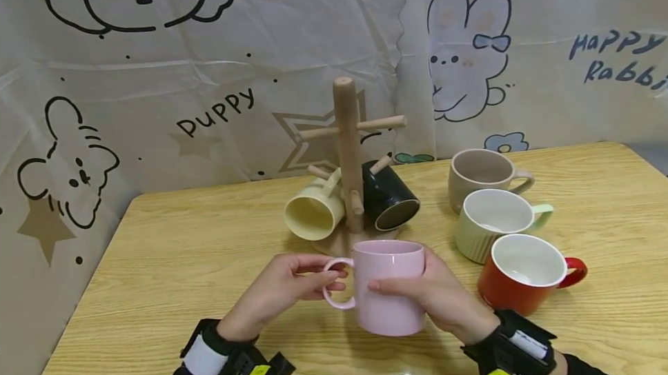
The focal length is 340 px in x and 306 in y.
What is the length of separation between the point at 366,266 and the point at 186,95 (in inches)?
16.02

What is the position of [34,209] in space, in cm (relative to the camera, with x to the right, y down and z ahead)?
(-42.6, 3.5, 47.2)

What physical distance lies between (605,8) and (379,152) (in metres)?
0.410

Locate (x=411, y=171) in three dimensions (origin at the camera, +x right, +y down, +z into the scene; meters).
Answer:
(0.155, -0.036, 0.694)

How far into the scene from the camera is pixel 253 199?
0.675 m

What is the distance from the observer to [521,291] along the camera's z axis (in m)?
0.452

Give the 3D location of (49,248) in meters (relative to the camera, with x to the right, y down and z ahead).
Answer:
(-0.412, 0.098, 0.483)

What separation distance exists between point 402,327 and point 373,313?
3.4 centimetres

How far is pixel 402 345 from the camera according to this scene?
1.465 feet

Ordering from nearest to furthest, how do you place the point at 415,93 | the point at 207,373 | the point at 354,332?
the point at 207,373, the point at 354,332, the point at 415,93

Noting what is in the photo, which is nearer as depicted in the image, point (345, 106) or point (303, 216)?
point (345, 106)

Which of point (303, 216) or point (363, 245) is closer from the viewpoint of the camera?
point (363, 245)

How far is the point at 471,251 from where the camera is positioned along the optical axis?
1.691ft

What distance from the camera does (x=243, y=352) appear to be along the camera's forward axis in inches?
13.41

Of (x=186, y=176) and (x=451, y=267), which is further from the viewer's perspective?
(x=186, y=176)

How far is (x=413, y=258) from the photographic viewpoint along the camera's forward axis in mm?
389

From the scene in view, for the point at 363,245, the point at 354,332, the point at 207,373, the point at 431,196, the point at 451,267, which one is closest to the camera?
the point at 207,373

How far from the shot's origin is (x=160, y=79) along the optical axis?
0.511 m

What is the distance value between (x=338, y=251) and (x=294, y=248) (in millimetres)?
74

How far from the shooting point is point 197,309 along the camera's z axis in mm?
503

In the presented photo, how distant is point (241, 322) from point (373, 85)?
42.8 cm

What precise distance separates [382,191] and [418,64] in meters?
0.237

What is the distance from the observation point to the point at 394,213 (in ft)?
1.694
